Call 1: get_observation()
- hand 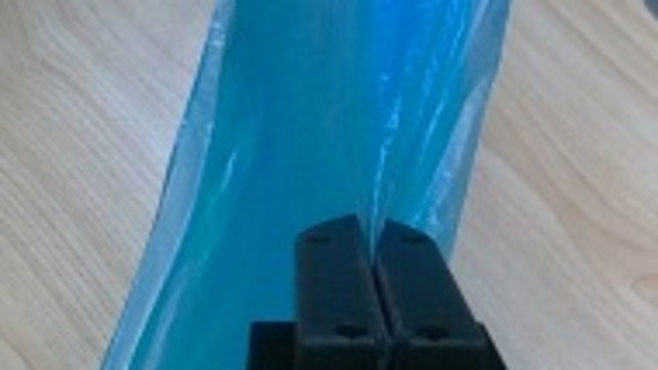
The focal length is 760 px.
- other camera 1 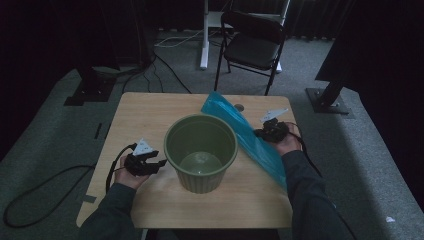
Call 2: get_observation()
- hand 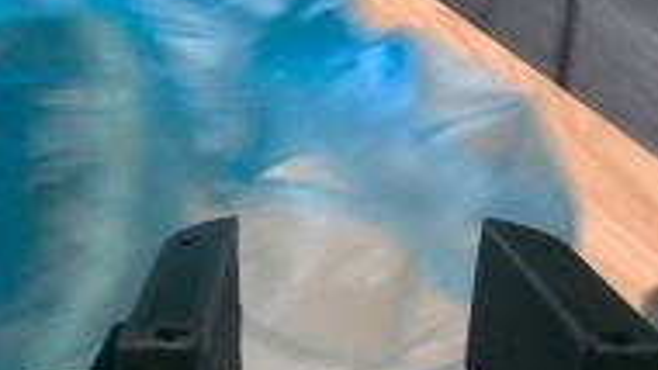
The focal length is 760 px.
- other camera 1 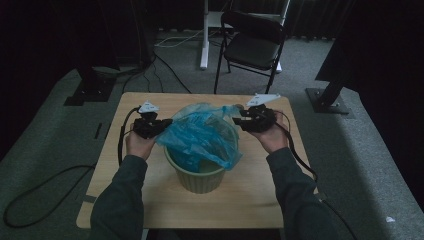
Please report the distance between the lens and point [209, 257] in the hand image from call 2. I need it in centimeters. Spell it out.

Nine centimetres.

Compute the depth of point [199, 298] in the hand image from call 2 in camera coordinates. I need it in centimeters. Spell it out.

Eight centimetres.

